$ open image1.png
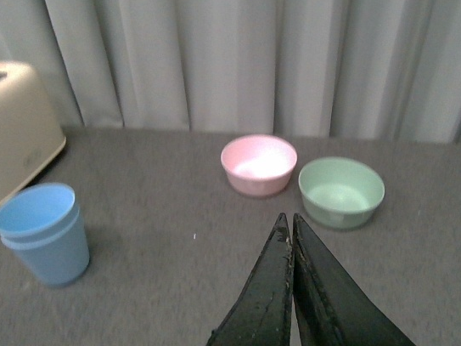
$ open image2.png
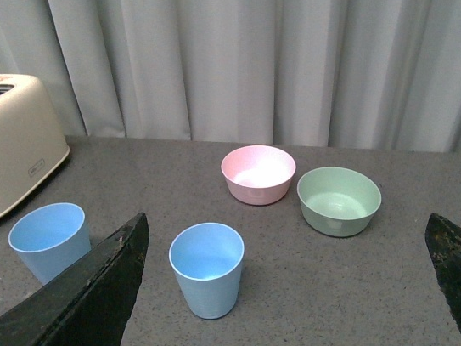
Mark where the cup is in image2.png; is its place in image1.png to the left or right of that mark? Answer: Left
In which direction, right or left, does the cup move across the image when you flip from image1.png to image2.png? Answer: Right
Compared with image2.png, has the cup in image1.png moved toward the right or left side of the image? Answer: Left
